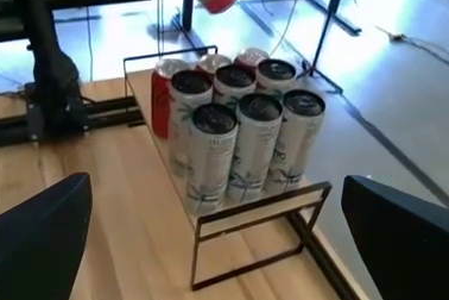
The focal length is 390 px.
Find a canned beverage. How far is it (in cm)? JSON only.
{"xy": [303, 102], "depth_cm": 48.6}
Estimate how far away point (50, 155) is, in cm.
80.0
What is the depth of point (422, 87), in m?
2.644
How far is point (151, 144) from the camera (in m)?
0.844
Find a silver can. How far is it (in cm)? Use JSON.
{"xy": [234, 79], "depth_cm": 51.8}
